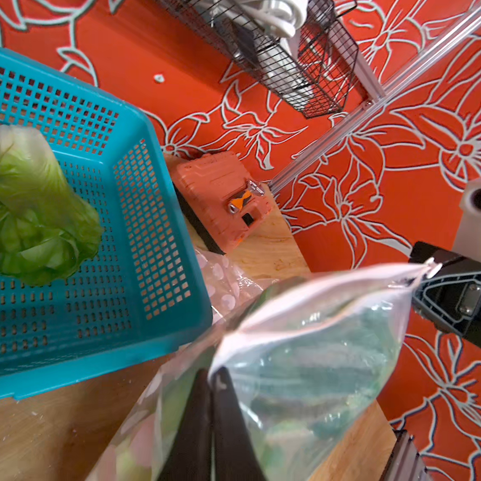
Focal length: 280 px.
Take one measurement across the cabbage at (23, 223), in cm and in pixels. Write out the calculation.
Actual span: about 15.8 cm
Endpoints: (14, 277), (40, 133)
Span in the image = sqrt((40 - 14)^2 + (277 - 133)^2) = 146 px
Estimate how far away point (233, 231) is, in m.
0.56
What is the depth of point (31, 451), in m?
0.25
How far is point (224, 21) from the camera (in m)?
0.32
